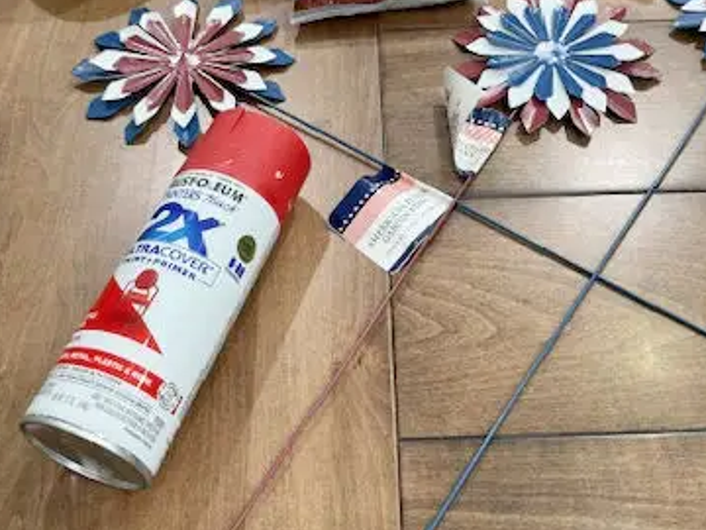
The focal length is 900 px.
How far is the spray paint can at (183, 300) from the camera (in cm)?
50.0
